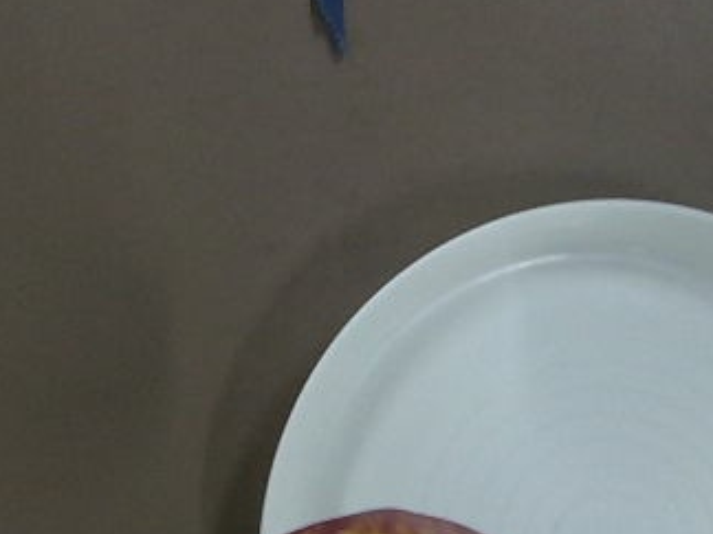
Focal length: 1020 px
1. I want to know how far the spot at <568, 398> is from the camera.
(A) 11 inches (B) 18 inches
A
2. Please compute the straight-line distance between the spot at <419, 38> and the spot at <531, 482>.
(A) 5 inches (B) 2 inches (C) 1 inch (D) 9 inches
A
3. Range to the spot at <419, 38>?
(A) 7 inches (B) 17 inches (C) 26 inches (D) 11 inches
D
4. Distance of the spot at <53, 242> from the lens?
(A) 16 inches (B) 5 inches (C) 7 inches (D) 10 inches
D
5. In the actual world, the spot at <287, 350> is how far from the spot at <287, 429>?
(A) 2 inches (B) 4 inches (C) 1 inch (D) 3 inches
C
